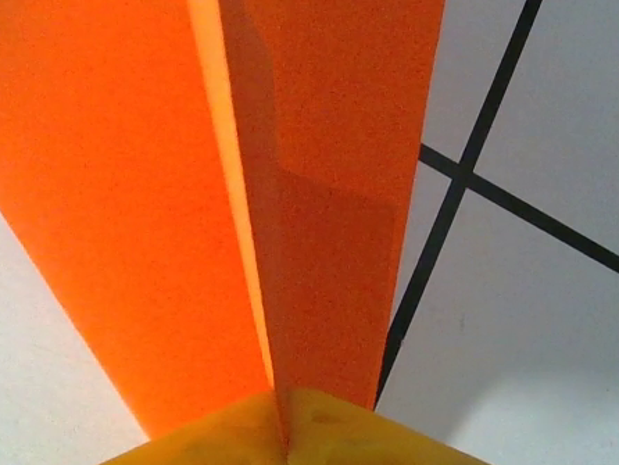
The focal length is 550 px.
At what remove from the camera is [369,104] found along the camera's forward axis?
0.12m

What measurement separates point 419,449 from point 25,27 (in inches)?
3.86

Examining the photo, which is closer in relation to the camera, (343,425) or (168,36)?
(343,425)

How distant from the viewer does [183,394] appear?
0.338ft

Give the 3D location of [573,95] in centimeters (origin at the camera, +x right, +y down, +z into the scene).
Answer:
(6.4, -3.3, 13.6)

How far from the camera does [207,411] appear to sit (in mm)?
104

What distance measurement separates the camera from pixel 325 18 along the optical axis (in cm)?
11.5

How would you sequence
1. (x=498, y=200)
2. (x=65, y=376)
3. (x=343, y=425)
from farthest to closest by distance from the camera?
(x=498, y=200)
(x=65, y=376)
(x=343, y=425)

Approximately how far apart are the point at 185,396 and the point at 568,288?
0.296 feet

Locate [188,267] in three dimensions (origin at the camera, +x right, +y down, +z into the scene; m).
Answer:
(-0.023, 0.007, 0.103)

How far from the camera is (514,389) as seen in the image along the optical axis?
0.13 m

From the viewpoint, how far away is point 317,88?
11.4 centimetres

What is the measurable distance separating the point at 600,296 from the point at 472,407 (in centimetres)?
4.2

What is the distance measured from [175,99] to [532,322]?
0.304ft

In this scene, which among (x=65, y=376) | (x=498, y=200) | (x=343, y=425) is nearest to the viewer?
(x=343, y=425)

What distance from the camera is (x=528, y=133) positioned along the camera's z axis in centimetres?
13.1

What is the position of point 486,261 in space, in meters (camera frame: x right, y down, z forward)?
(0.040, 0.006, 0.126)

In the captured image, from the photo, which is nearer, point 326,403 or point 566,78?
point 326,403

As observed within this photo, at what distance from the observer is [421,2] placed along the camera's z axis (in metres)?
0.12

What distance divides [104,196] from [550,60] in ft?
0.35

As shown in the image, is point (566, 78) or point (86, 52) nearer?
point (86, 52)

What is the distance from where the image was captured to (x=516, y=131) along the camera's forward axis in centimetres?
13.0
